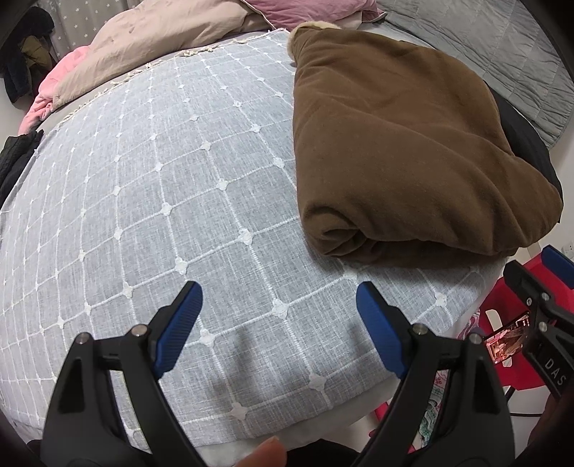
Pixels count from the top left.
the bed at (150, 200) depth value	8.4 inches
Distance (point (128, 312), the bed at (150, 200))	4.7 inches
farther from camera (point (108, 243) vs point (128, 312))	point (108, 243)
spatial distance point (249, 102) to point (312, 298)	10.8 inches
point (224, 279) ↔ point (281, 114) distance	8.7 inches
